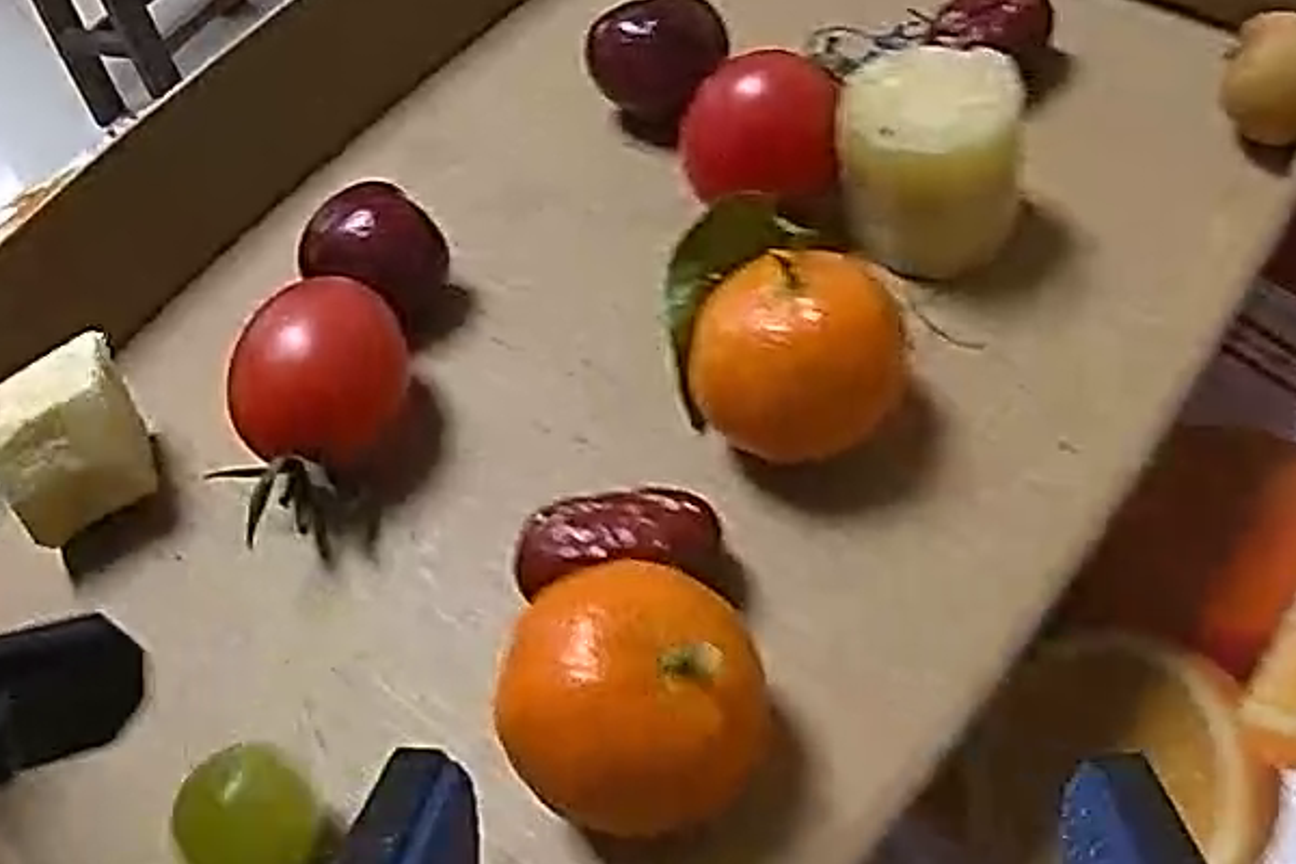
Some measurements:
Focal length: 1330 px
Question: If y coordinates were measured upward from the bottom edge of the photo, which of the red date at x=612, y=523 or the orange at x=636, y=720 would have the smaller y?
Answer: the orange

Question: If the photo were a map with north at the top, would the red date be north of the orange at x=636, y=720?
Answer: yes

